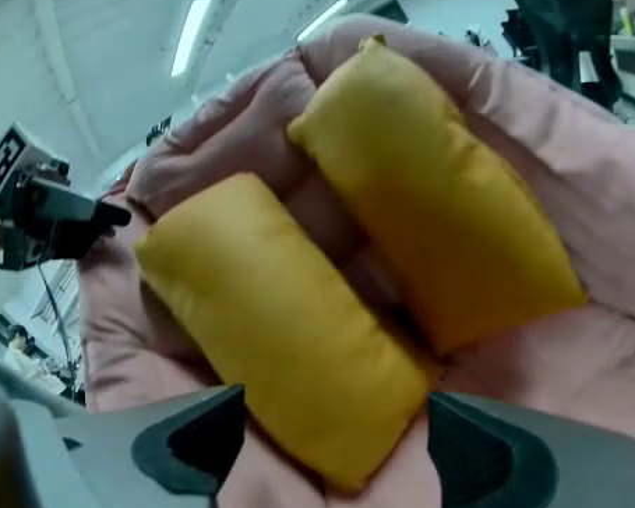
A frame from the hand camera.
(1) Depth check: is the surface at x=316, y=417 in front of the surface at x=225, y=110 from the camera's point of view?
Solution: Yep
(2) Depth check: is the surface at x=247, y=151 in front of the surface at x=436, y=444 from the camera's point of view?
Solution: Nope
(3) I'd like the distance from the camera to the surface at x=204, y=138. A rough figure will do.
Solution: About 29 centimetres
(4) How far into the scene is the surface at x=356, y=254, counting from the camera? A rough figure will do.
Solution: About 32 centimetres
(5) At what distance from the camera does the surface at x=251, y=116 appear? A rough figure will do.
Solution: About 29 centimetres
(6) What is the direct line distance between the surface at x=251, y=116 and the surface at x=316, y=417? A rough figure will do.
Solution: About 38 centimetres
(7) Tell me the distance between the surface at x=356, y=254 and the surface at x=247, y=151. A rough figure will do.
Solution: About 22 centimetres
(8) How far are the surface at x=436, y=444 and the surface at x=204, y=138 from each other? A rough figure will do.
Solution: About 40 centimetres
